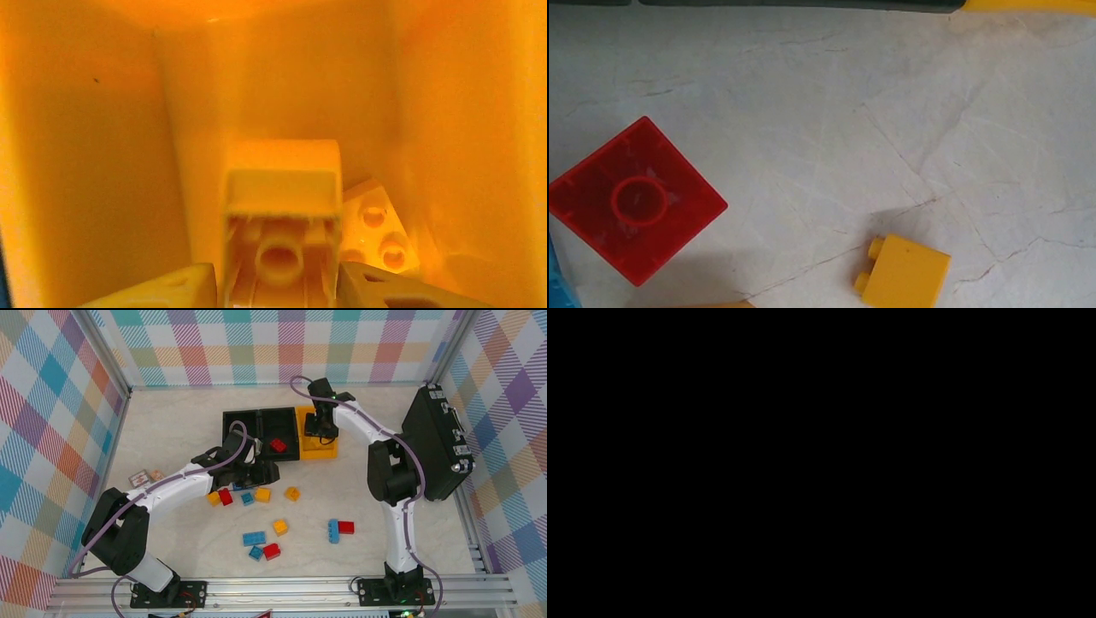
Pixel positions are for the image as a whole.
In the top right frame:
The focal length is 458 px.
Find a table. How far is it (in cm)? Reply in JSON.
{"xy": [1083, 192], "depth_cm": 29.1}
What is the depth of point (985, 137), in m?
0.240
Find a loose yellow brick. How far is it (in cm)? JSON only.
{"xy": [904, 278], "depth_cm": 18.9}
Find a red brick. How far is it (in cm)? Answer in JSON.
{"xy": [629, 199], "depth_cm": 11.8}
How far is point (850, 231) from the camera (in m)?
0.199
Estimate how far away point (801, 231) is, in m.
0.186
